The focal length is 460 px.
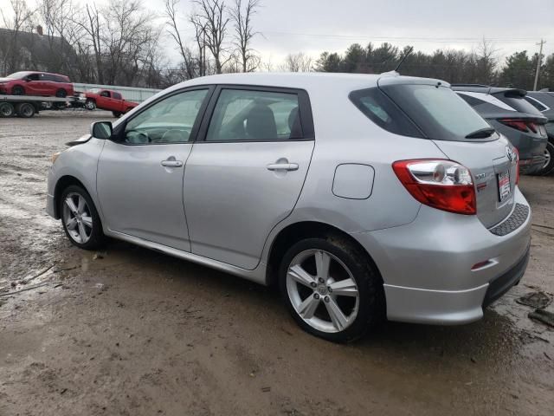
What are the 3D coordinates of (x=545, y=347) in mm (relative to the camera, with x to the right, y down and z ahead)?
(1702, 885, 2900)

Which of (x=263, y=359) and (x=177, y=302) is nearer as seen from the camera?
(x=263, y=359)

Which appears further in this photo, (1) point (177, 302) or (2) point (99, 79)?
(2) point (99, 79)

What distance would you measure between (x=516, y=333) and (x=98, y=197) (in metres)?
3.51

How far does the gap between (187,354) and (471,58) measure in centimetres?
6300

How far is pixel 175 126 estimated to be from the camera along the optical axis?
3.74 metres

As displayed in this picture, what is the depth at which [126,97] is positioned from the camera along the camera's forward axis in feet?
130

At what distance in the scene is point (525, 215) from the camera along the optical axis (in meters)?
3.06

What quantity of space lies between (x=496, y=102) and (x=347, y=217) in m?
5.62

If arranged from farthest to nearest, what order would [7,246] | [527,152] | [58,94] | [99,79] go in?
[99,79] > [58,94] > [527,152] > [7,246]

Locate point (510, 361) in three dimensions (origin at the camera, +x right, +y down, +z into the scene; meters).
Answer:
(1.40, 0.92, 2.75)

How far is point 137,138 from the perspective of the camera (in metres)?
3.92

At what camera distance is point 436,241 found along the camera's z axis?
238 centimetres

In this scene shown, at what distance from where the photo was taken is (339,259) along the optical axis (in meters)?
2.71

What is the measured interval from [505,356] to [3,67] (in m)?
55.1

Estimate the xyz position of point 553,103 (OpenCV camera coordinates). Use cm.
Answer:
(557, -210, 923)

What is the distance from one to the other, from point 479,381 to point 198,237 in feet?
6.78

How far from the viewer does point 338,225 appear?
2.64 m

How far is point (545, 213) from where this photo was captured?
6.34 metres

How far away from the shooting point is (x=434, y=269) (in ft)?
7.90

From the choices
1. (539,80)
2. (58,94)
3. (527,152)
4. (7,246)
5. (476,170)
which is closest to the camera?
(476,170)

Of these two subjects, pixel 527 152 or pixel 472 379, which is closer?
pixel 472 379

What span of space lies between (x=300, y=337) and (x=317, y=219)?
833mm
